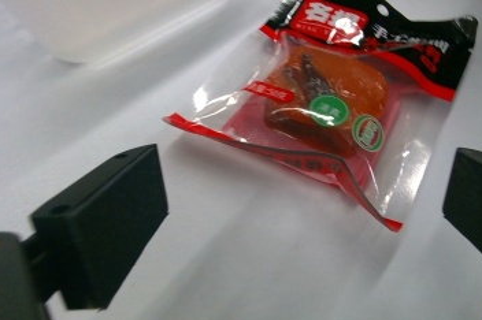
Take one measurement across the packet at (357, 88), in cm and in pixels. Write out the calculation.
Real size: about 12.4 cm
Endpoints: (251, 36), (438, 127)
Size in pixels = sqrt((438 - 251)^2 + (127 - 36)^2) = 208 px
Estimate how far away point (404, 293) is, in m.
0.115
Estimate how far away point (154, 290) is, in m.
0.115
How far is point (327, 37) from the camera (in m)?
0.172
